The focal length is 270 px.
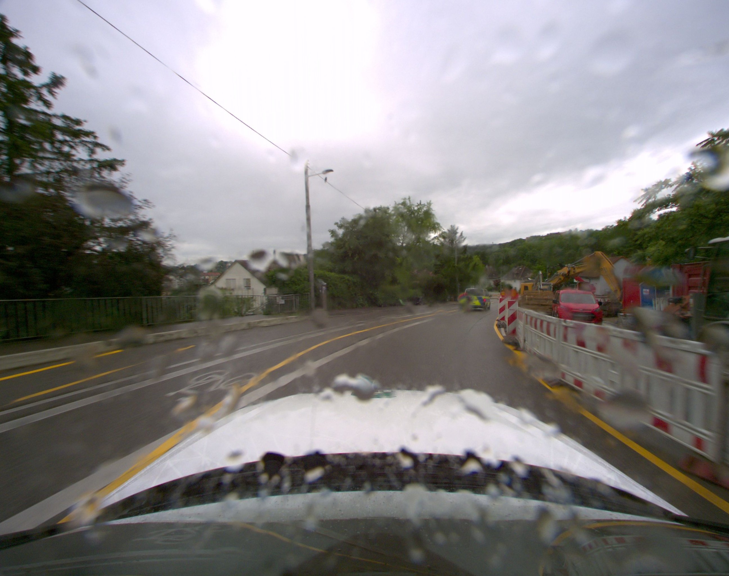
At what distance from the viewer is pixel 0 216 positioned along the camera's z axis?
259 inches

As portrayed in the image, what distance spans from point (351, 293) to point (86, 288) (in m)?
14.4

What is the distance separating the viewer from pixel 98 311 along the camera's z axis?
337 inches

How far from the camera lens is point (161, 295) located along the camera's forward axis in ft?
35.2

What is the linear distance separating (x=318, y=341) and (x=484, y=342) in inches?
190

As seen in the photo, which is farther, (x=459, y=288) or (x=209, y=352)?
(x=459, y=288)

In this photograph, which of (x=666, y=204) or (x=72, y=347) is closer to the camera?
(x=72, y=347)

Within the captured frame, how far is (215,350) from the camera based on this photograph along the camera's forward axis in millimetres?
6334

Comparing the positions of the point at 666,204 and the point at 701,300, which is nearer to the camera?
the point at 701,300

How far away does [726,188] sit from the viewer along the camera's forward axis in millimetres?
8449

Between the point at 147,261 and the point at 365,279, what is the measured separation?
14740 millimetres

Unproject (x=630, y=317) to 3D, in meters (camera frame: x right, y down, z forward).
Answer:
(7.70, 0.91, 8.05)

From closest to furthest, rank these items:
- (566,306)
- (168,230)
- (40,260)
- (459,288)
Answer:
(40,260), (168,230), (566,306), (459,288)

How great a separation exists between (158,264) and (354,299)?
12.6 metres

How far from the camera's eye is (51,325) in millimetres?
7145

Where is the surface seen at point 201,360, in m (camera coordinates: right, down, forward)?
(-3.38, 1.47, 5.48)

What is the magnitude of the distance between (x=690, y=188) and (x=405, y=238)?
105 ft

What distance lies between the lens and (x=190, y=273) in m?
10.8

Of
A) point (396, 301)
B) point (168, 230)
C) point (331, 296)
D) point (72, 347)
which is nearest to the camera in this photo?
point (72, 347)

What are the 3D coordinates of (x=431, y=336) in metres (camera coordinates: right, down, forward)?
(2.05, 1.62, 8.97)

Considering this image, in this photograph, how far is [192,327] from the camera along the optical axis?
923 cm

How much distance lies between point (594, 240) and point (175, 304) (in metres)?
85.6

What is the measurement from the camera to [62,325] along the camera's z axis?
8.00m
